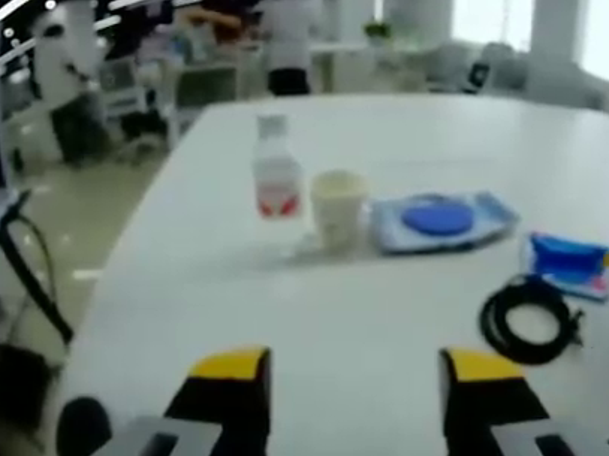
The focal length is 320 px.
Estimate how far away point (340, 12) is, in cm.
473.0
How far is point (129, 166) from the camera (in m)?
2.47
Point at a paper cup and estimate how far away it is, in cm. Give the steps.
Location: (337, 190)
Opposite edges: (338, 171), (338, 251)
Span in pixels = 251 − 171 = 80 px
True span ≈ 10.0 cm
Distance from the camera = focal length × true span ÷ span in pixels = 320 × 10.0 ÷ 80 = 40.0 cm
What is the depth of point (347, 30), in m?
4.94
